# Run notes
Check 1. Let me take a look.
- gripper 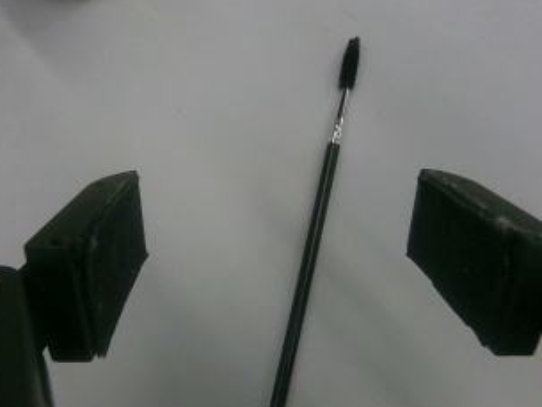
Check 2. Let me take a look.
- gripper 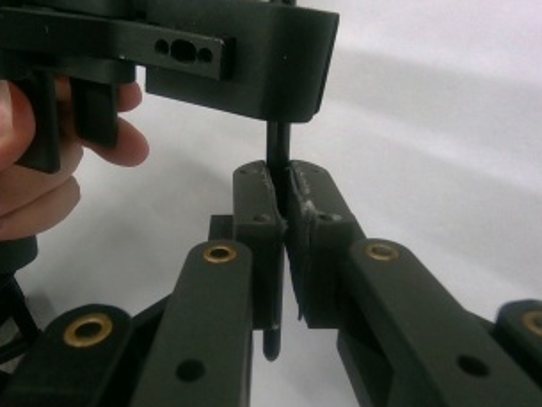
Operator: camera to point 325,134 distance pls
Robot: 7.6 inches.
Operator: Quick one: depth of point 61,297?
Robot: 9.8 inches.
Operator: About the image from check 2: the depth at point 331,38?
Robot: 3.0 inches.
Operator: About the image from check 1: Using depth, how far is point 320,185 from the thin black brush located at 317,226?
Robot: 0.7 inches.
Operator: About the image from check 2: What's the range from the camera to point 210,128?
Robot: 9.5 inches.
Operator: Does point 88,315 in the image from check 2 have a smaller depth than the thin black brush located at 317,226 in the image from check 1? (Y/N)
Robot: Y.
